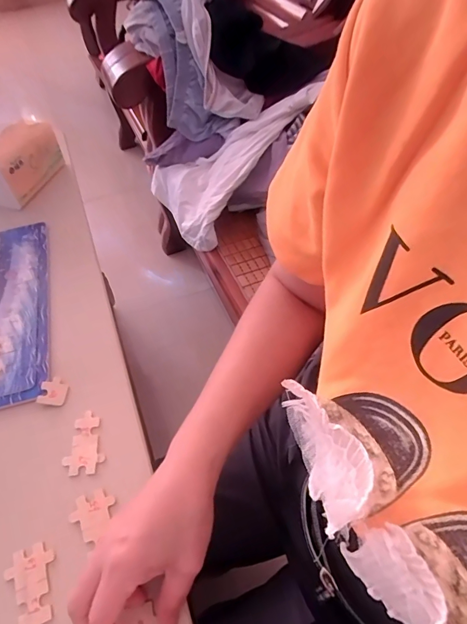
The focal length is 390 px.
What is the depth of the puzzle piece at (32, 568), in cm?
31.2
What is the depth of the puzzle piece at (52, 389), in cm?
40.4
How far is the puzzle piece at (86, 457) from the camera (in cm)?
36.5
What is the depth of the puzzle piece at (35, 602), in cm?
29.4
